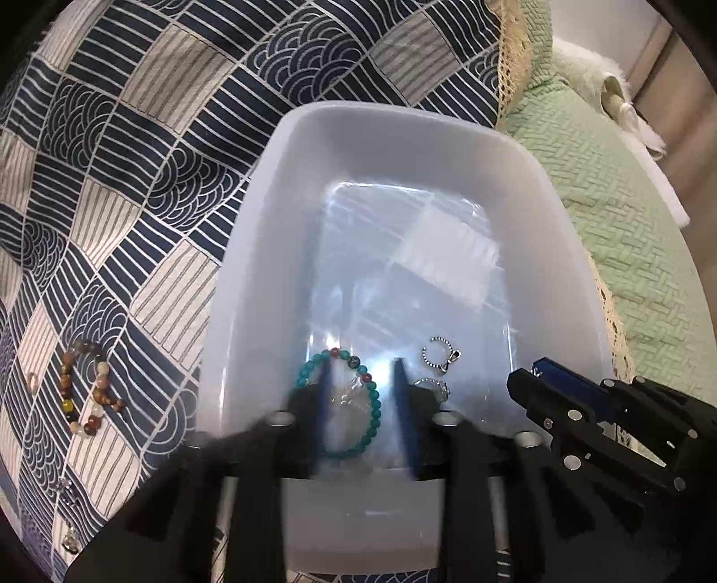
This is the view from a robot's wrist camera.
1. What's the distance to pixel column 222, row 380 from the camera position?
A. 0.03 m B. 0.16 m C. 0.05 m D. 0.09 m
D. 0.09 m
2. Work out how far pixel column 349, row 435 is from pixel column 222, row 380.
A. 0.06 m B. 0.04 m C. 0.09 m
C. 0.09 m
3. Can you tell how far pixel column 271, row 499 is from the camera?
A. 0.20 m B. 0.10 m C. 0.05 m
C. 0.05 m
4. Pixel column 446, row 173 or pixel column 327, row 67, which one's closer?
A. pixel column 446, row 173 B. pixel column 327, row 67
B. pixel column 327, row 67
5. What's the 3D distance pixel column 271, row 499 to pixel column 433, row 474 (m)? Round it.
0.04 m
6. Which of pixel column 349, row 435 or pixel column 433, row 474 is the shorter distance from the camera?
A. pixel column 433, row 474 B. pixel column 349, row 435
A. pixel column 433, row 474
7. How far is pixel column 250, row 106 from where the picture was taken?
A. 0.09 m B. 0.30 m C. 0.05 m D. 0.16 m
D. 0.16 m
